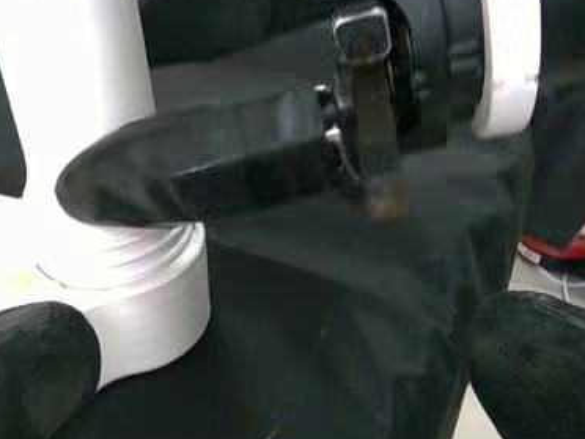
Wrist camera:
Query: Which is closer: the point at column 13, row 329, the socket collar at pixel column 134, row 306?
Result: the point at column 13, row 329
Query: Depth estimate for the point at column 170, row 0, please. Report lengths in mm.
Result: around 194 mm
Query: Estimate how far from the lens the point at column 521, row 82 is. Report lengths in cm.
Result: around 13.7 cm
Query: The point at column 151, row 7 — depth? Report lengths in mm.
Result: around 195 mm
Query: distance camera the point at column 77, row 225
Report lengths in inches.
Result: around 6.9 in
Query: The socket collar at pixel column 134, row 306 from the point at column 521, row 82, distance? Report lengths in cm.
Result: around 11.5 cm
